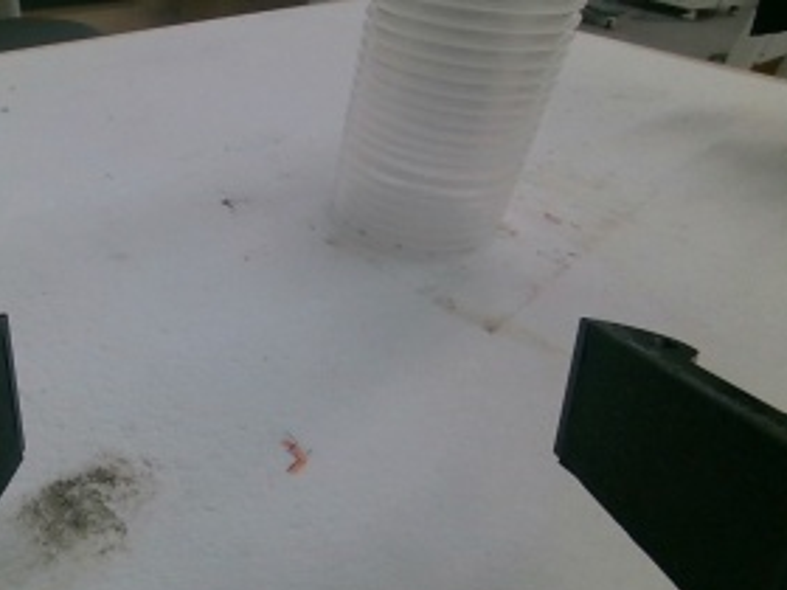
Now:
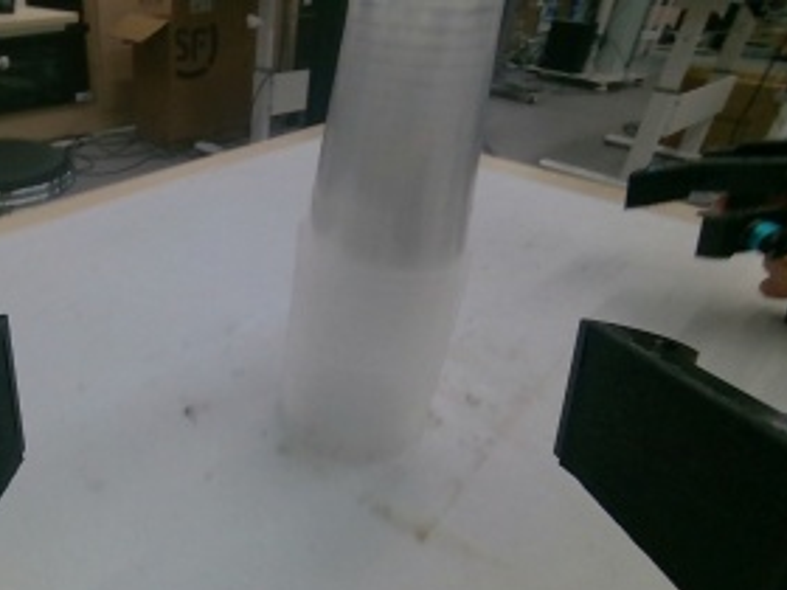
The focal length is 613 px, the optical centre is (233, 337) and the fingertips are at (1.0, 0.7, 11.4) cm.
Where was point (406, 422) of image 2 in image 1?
[472, 233]
